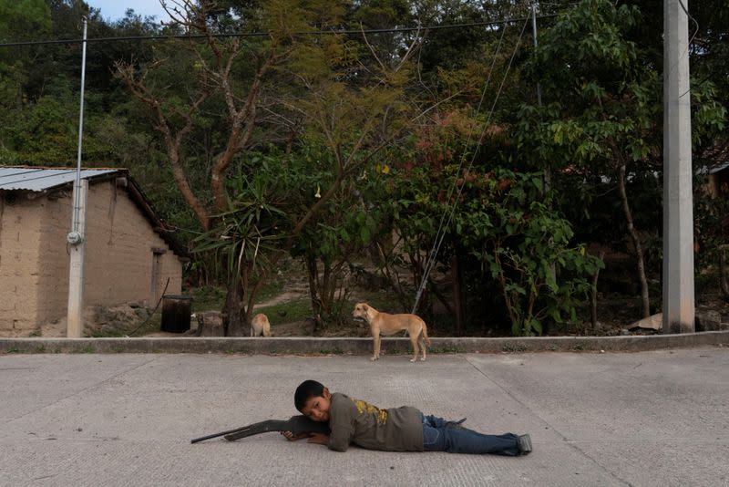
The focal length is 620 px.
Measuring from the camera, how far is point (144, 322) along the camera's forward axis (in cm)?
1559

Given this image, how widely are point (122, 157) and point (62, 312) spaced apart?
17017mm

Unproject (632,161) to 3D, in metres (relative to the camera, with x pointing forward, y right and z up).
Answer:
(11.29, 4.87, 1.48)

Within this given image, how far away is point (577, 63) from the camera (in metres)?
10.0

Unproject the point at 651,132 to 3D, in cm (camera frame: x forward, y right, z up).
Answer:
(1067, 492, 190)

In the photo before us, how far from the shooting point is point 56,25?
41875 mm

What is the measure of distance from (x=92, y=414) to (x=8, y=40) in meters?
37.6

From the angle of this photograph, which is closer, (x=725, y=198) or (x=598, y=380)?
(x=598, y=380)

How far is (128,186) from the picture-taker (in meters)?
15.4

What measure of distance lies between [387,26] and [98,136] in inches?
570

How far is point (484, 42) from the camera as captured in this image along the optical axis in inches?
828

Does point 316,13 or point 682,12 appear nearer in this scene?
point 682,12

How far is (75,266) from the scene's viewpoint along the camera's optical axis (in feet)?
32.7

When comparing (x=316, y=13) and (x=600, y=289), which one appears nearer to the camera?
(x=316, y=13)

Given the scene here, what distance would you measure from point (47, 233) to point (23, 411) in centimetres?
740

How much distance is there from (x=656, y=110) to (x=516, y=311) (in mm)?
3922

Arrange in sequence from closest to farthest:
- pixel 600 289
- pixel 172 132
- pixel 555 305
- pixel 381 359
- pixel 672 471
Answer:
pixel 672 471 → pixel 381 359 → pixel 555 305 → pixel 600 289 → pixel 172 132

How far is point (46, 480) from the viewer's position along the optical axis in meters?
4.02

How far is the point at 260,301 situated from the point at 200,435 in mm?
17101

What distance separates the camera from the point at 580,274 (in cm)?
1022

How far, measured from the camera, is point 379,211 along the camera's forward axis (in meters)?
10.5

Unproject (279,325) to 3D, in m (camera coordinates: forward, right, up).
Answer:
(14.49, -1.99, -1.90)

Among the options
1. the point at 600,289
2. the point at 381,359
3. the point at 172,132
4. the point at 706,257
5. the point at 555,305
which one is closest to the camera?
the point at 381,359
